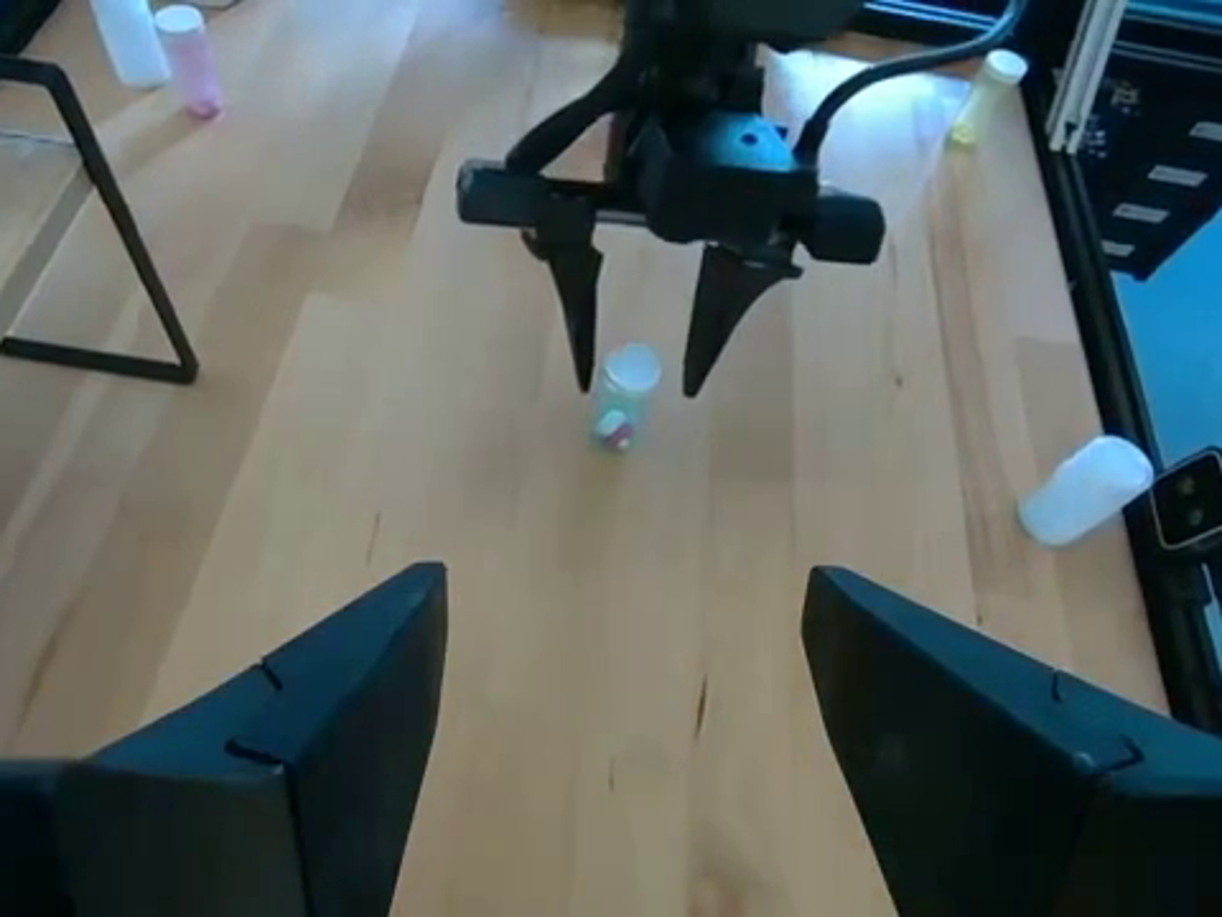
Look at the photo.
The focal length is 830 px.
Laying a cloth over one half of the frame, left or right, which half leaves the pale yellow bottle at 999,75 uncovered?
(A) left
(B) right
Answer: (A) left
If every pixel's y were replaced by height minus y, which side would the white bottle at 1095,482 land on, left or right?
(A) left
(B) right
Answer: (B) right
To spot the pale yellow bottle at 999,75 near the end of an edge-to-edge sweep of the photo, should the sweep begin at the left or right edge?
(A) right
(B) left
Answer: (B) left
If you convert top-origin pixel y to y-up coordinates using y' = height - y, which has the smaller y', the white bottle at 1095,482 or the pale yellow bottle at 999,75?
(A) the white bottle
(B) the pale yellow bottle
Answer: (A) the white bottle
